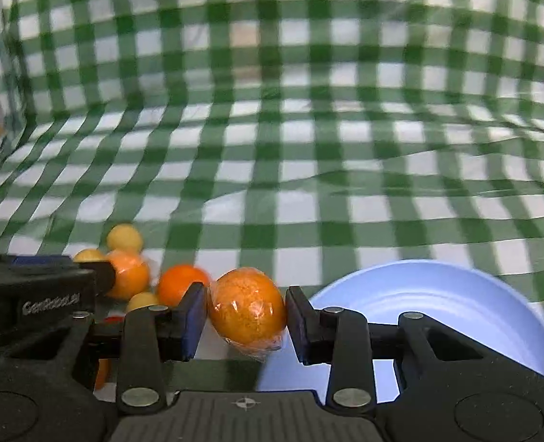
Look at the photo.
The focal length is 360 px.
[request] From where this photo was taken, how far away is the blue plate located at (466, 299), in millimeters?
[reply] about 219 millimeters
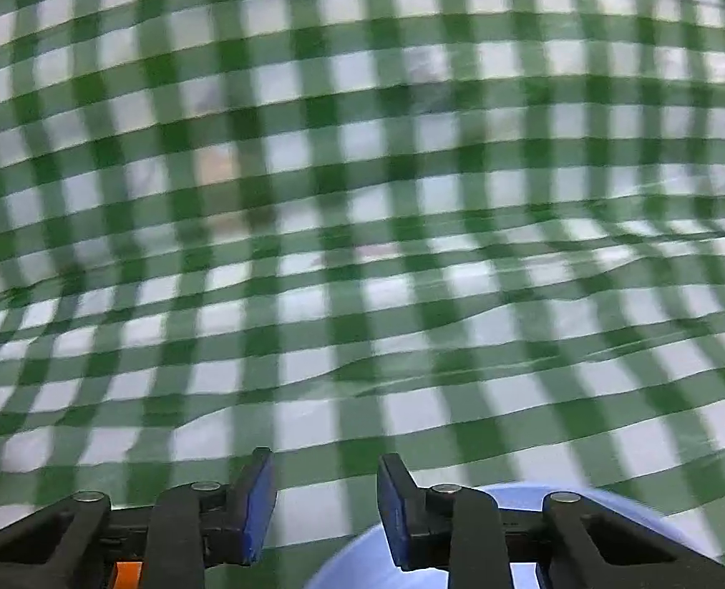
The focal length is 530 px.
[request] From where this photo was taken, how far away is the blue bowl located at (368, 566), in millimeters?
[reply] about 202 millimeters
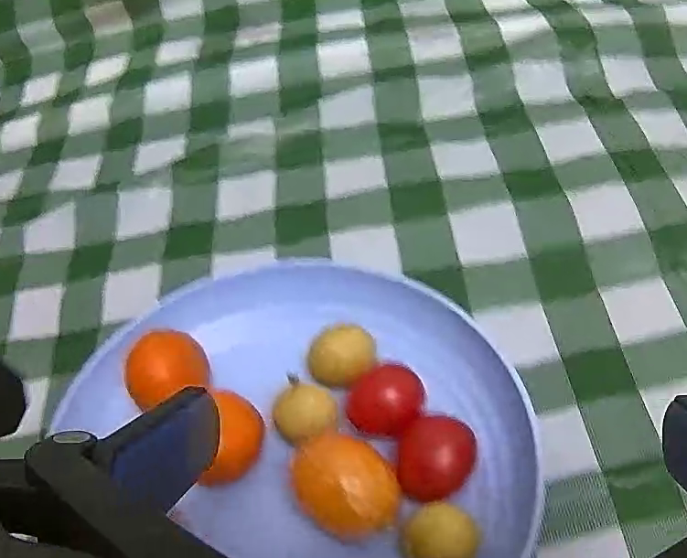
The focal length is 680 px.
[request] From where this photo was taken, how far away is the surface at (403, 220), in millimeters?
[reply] about 342 millimeters
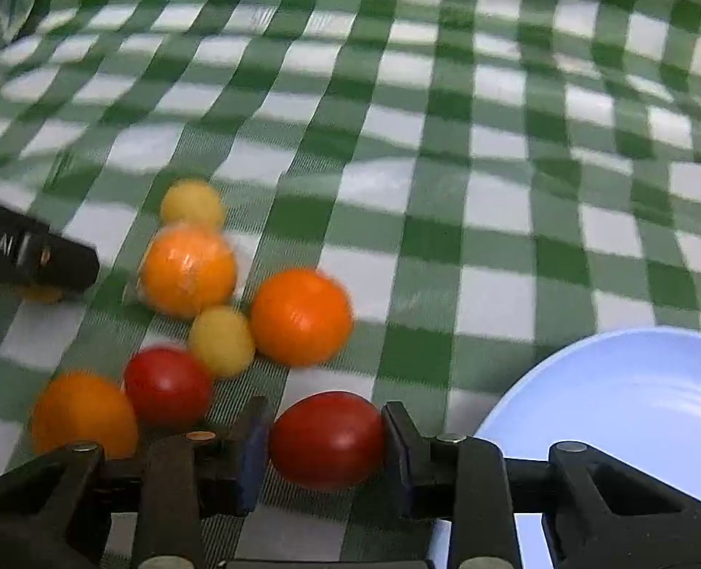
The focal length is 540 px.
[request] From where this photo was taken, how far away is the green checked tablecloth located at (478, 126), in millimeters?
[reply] about 301 millimeters
